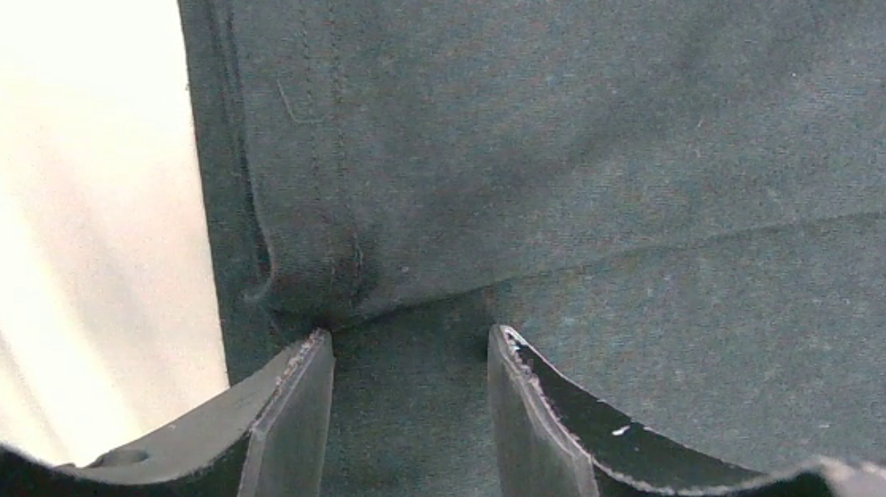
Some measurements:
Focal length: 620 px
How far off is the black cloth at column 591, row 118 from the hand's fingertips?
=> 6.7 cm.
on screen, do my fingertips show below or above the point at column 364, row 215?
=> Below.
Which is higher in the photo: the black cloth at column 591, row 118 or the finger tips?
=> The black cloth at column 591, row 118.
